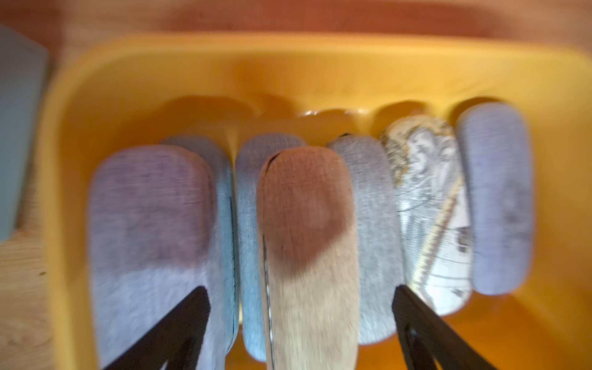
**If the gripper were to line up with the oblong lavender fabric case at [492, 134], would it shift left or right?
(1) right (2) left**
1

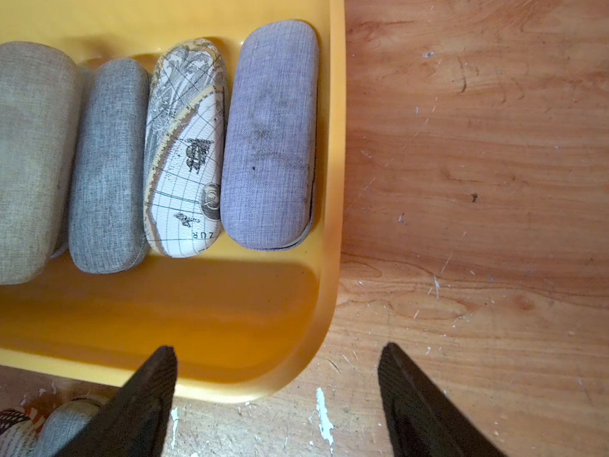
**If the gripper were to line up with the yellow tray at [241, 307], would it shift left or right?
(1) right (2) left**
2

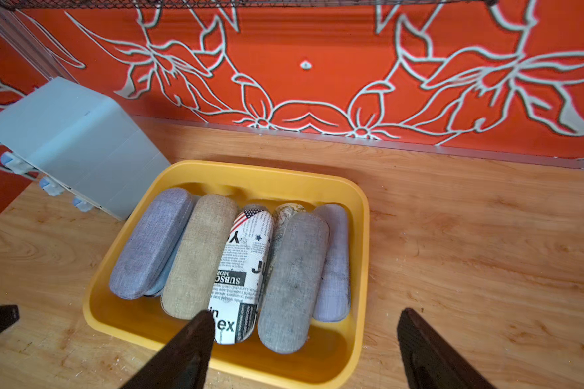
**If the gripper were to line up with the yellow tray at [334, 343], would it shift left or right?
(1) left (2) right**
2

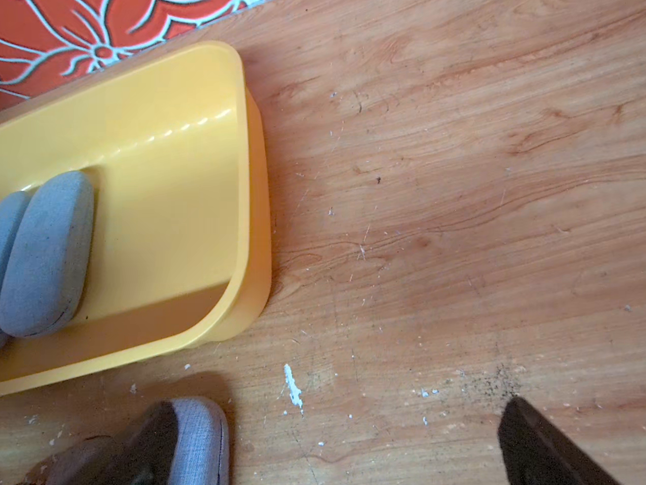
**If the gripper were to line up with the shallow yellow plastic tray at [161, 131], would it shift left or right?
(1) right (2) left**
2

